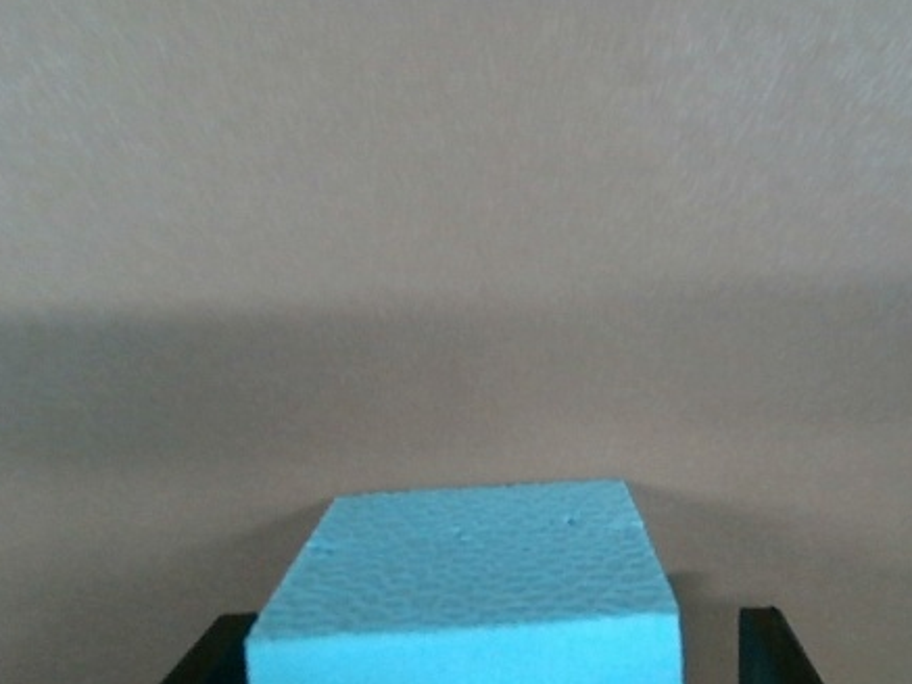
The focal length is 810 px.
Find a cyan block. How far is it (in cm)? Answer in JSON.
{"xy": [466, 651], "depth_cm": 10.6}
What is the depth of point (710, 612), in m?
0.171
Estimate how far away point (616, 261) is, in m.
0.161
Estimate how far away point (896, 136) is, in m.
0.160
